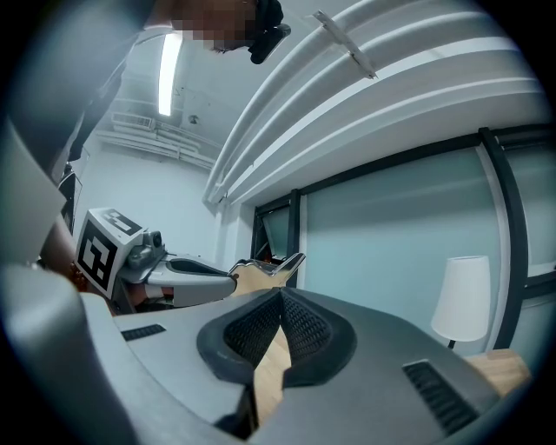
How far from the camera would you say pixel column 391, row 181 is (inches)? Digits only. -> 29
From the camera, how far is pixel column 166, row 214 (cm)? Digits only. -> 197
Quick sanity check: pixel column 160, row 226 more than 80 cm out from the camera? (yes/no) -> yes
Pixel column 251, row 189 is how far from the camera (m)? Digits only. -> 1.74
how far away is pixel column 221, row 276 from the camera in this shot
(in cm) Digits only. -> 15
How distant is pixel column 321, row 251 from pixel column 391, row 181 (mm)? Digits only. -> 795
